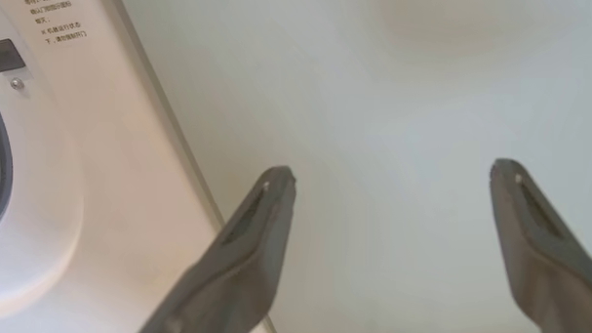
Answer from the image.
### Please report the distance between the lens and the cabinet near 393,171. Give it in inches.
14.7 in

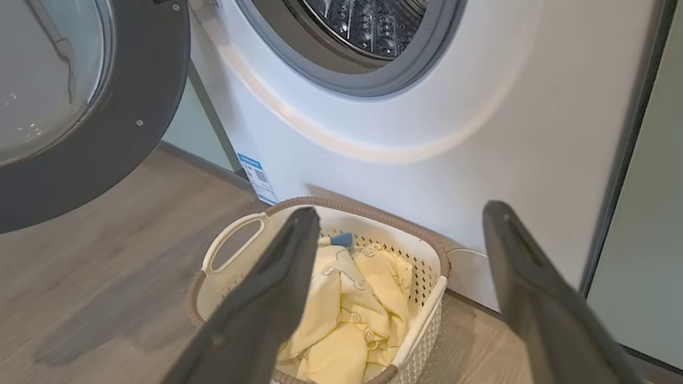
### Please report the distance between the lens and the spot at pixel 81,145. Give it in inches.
19.9 in

